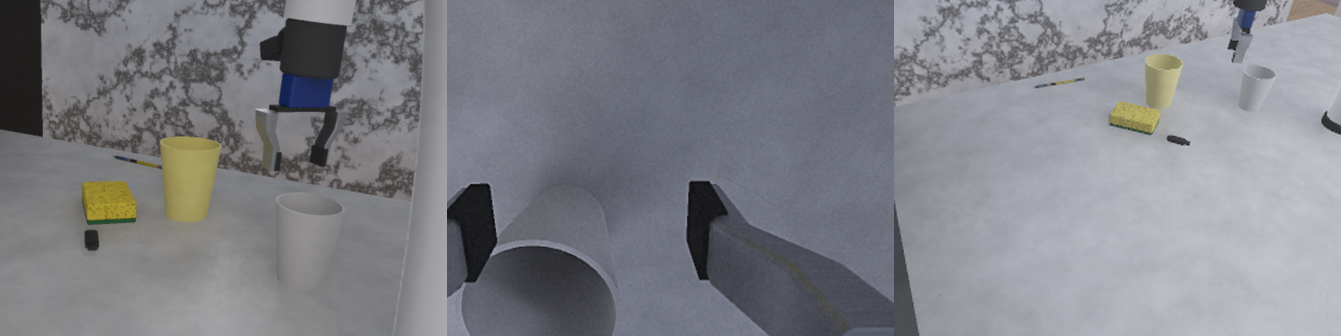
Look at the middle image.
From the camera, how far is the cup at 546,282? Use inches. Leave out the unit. 9.4
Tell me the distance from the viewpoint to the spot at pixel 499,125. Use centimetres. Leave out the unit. 23.6
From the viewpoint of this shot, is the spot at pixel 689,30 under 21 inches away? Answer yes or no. yes
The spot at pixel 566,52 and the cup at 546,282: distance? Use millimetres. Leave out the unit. 145
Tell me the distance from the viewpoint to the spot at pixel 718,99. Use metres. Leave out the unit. 0.249
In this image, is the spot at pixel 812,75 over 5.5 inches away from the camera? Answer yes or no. yes
